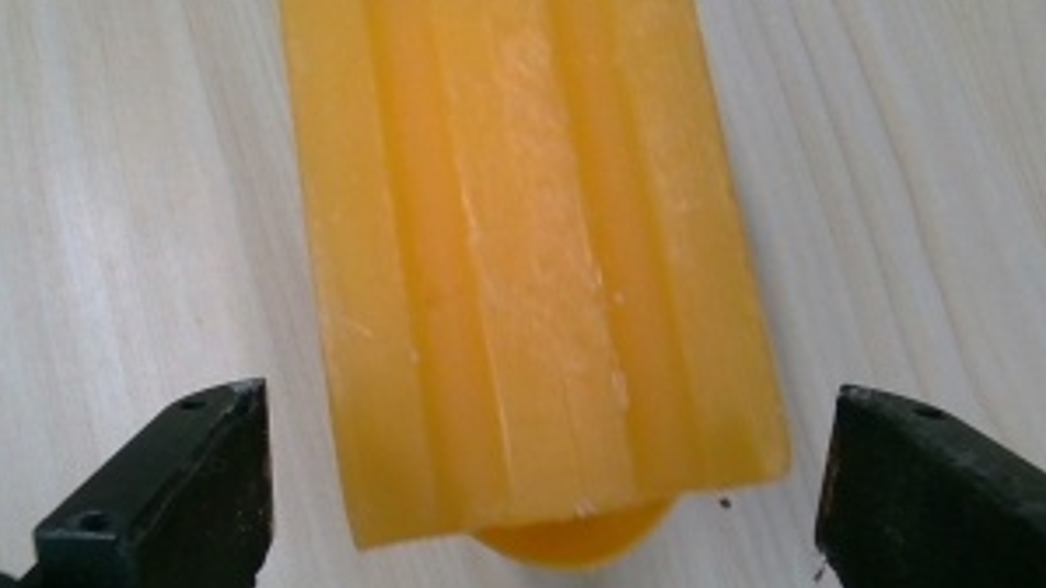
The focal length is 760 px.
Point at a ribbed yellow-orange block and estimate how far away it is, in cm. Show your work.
Pixel: (547, 351)
Endpoints: (317, 272), (740, 218)
Size in the image = √((740 - 317)² + (272 - 218)²) = 426 px
Real size ≈ 6.9 cm
Distance from the camera = focal length · real size / size in the image = 760 · 6.9 / 426 = 12.3 cm
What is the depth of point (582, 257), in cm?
12.1
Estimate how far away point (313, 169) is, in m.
0.12
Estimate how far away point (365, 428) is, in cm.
11.8
